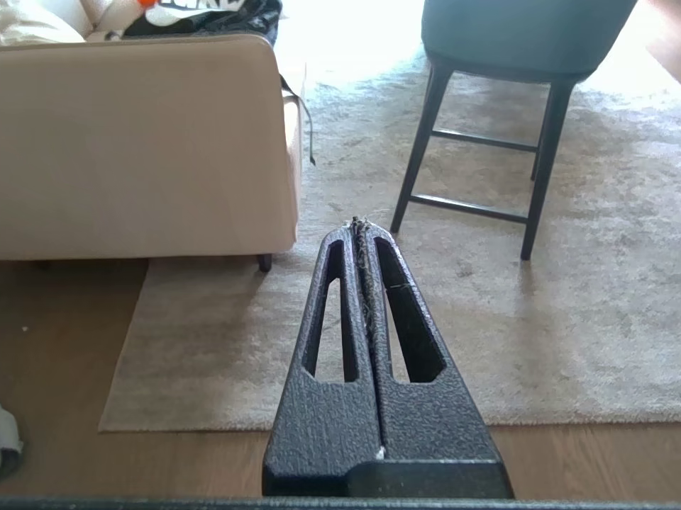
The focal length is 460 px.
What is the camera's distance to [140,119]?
32.26 inches

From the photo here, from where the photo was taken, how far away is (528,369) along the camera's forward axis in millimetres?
1062

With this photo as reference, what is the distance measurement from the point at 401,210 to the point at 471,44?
0.491 m

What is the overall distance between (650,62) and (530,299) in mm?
1493

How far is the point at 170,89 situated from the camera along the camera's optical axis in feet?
2.562

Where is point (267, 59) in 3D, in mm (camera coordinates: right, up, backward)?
(-126, 330, -764)

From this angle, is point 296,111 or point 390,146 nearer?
point 296,111

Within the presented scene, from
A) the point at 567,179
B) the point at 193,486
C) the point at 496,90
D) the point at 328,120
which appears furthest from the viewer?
the point at 496,90

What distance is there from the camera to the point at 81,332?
1.129m

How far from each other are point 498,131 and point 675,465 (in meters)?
1.153

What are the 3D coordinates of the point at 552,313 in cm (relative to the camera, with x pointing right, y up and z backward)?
(52.9, -14.8, -116.2)

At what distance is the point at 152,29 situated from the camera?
1094 mm

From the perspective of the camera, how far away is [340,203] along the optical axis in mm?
1431

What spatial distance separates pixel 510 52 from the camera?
2.999 ft

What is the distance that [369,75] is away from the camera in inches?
76.58

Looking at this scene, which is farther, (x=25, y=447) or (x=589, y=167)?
(x=589, y=167)

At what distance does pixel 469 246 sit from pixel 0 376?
49.36 inches

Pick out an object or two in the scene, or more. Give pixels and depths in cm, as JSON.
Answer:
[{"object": "bare floor", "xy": [41, 354], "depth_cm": 108.7}]
